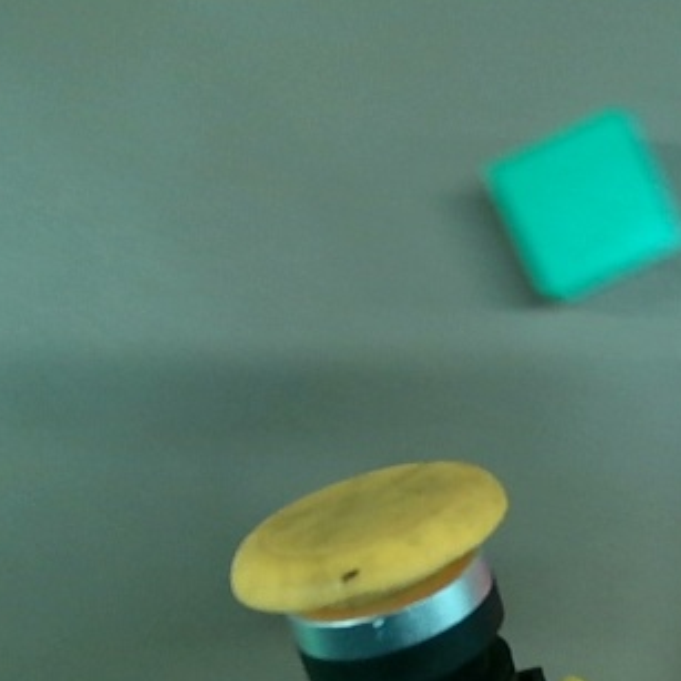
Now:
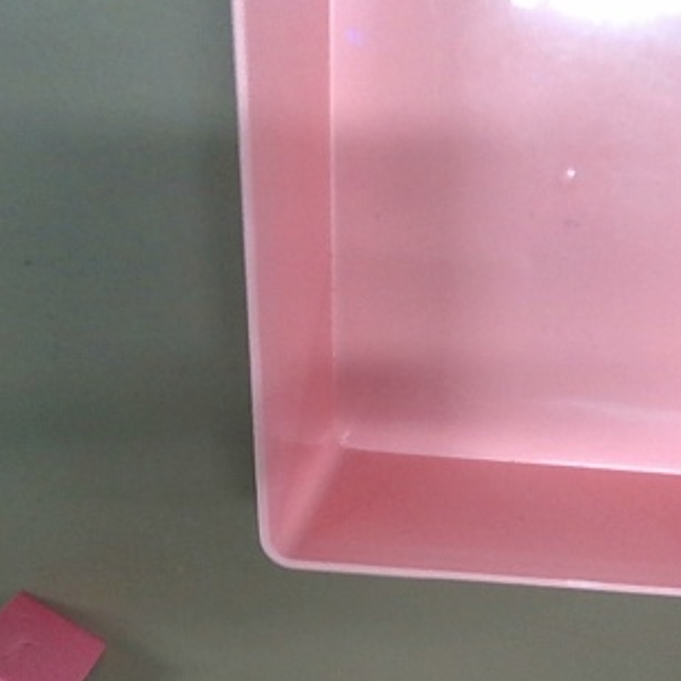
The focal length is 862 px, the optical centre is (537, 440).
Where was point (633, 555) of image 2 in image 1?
out of view
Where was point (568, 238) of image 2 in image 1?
out of view
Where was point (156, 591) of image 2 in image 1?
out of view
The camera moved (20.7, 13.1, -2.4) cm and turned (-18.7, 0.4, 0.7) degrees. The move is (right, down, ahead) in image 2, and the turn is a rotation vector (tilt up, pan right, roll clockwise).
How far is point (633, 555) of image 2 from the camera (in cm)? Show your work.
In image 1: out of view, so can't triangulate
Depth by eye ≈ 39.8 cm
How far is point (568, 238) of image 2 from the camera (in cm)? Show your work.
In image 1: out of view, so can't triangulate
Depth by eye ≈ 41.2 cm
